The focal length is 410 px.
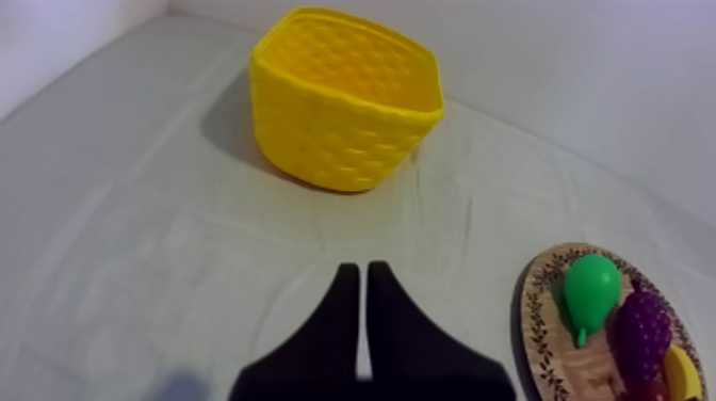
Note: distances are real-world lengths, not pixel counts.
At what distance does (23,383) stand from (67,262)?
0.384 ft

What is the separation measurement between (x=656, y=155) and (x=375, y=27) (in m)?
0.612

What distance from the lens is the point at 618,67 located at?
0.591m

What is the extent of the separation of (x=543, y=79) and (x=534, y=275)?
399 mm

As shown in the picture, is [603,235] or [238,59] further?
[238,59]

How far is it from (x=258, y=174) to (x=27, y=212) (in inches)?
10.10

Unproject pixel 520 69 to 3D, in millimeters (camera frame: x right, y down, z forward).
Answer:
(281, -231, 644)

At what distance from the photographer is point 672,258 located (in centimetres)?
53.0

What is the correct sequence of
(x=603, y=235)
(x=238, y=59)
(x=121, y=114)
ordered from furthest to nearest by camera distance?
(x=238, y=59) → (x=603, y=235) → (x=121, y=114)

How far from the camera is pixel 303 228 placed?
1.302 ft

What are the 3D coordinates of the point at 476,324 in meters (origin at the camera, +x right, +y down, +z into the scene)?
(0.110, 0.111, 0.358)

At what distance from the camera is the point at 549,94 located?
657 mm

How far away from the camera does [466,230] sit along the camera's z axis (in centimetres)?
45.5

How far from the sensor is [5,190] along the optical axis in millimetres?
314

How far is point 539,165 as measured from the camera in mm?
625

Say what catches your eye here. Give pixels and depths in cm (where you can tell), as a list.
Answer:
- basket (342,95)
- board (537,321): 36.9 cm
- pear (589,290): 36.8 cm

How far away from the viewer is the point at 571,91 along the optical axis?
0.642 metres

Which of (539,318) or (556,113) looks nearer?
(539,318)
